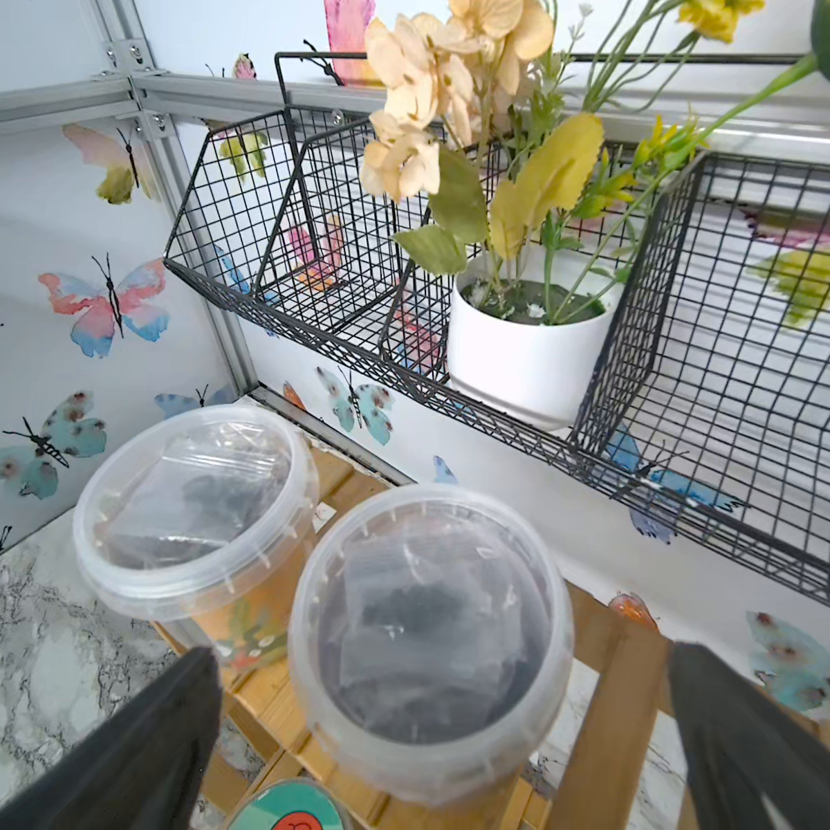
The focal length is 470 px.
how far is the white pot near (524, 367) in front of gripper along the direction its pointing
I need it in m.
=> About 0.149 metres.
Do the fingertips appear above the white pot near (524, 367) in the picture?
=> No.
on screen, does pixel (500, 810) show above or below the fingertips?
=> Below.
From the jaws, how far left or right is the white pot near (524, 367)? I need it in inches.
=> Right by 1.7 inches.
